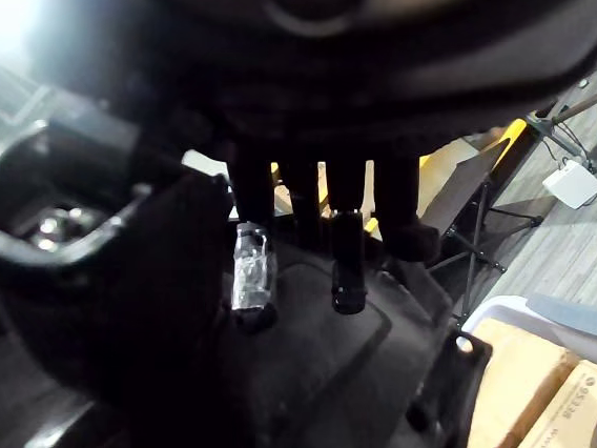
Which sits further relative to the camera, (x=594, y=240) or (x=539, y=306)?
(x=594, y=240)

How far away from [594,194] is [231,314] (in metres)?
1.872

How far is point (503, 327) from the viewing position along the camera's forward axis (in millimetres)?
402

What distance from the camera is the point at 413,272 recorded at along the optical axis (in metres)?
0.163

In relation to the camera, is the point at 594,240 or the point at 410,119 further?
the point at 594,240

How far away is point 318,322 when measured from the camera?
0.111 metres

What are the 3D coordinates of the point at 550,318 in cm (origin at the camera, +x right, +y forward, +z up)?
(29.1, 36.0, -10.9)

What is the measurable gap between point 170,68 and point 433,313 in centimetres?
15.9

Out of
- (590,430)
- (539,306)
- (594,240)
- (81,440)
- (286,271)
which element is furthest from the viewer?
(594,240)

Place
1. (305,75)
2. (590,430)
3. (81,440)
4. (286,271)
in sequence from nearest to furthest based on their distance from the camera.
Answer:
(305,75)
(81,440)
(286,271)
(590,430)

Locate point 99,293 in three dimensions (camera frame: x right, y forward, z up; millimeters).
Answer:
(-35, 55, -12)

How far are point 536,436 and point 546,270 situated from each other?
4.536ft

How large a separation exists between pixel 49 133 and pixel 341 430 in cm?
12.1

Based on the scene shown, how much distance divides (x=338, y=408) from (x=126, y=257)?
89 millimetres

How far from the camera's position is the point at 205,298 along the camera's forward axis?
0.255 feet

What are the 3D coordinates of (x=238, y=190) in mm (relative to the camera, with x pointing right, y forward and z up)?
(-19, 97, 10)

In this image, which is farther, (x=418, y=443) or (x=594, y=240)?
(x=594, y=240)

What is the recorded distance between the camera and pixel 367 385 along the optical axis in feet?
0.373

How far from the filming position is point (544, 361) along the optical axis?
0.316 m

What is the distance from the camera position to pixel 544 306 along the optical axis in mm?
383

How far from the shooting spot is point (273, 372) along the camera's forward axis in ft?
0.321

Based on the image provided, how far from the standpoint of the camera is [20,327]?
55 millimetres
